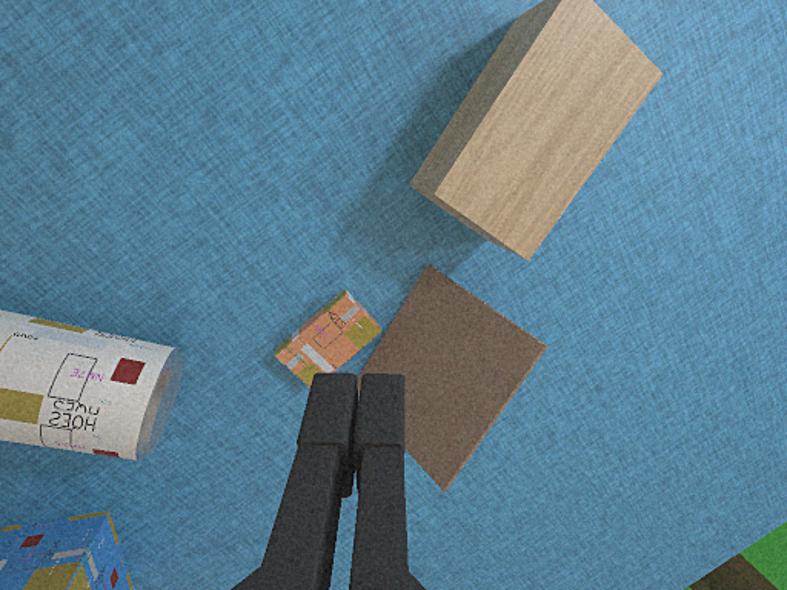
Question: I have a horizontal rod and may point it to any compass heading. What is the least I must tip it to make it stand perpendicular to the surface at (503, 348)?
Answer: 34 degrees

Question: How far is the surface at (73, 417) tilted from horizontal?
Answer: 7 degrees

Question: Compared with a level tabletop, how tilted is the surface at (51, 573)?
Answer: 90 degrees

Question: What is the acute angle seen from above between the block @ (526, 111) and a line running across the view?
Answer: 56 degrees

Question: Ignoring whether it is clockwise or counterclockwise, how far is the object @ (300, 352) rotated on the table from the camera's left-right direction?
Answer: 40 degrees

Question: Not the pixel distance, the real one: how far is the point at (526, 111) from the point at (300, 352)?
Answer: 7.7 inches

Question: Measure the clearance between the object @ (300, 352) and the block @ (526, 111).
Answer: 3.1 inches

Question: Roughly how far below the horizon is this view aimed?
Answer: 69 degrees

